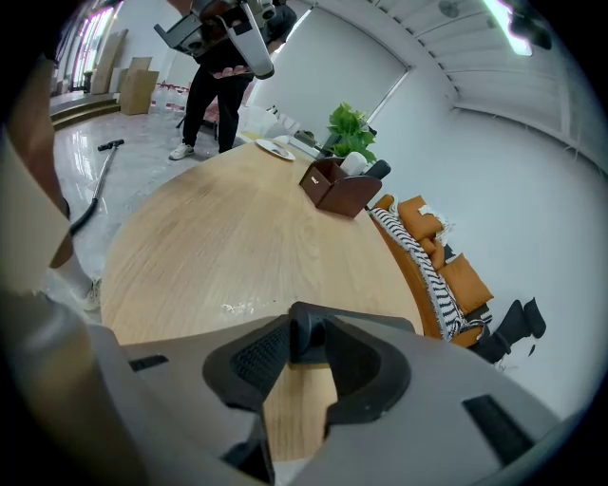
Estimate depth: the surface at (x=321, y=261). (in centimeters) Answer in a sentence.

The depth is 19.5 cm.

Could you figure out which of the surface at (x=248, y=121) and the surface at (x=312, y=151) is farther away? Answer in a sentence.

The surface at (x=312, y=151) is farther.

what depth is the surface at (x=385, y=288) at
(in centimeters) Tell me briefly.

Estimated at 24.0 cm.

Give me the range from the camera to the surface at (x=222, y=312). (in centimeters) Answer in a sentence.

It's about 9.2 cm away.

i need the depth for the surface at (x=182, y=267)
(in centimeters) Tell me briefly.

Close to 9.4 cm.

Give me the range from the camera to the surface at (x=387, y=237). (in centimeters) Answer in a sentence.

That's 137.7 cm.

what is distance between the surface at (x=387, y=237) and the surface at (x=222, y=312)
(in centimeters) Tell me briefly.

Roughly 157.8 cm in a straight line.

need distance the surface at (x=248, y=121) to the surface at (x=321, y=261)
(in centimeters) Answer in a sentence.

It comes to 215.4 cm.

